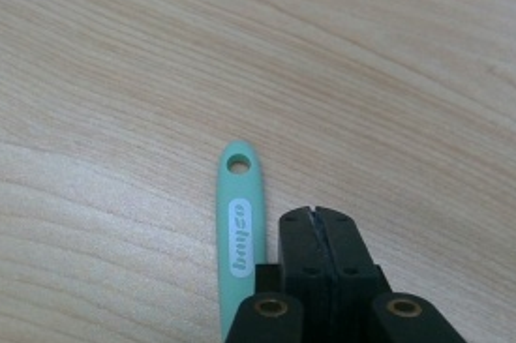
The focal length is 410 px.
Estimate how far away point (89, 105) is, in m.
0.143
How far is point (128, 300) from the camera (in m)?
0.124
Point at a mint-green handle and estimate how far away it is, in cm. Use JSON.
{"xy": [241, 186], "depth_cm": 12.9}
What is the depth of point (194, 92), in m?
0.146
